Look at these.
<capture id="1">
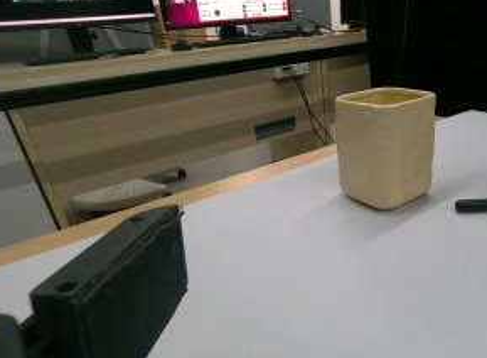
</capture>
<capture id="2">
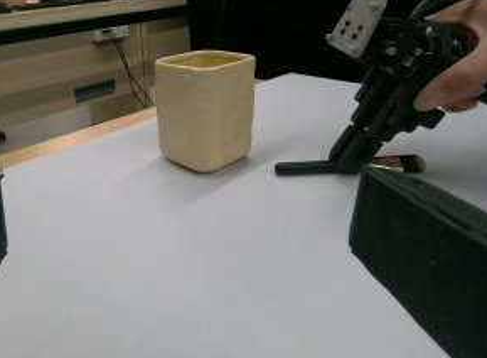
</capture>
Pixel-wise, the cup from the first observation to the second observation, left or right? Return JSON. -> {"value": "left"}
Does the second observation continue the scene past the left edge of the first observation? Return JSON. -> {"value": "no"}
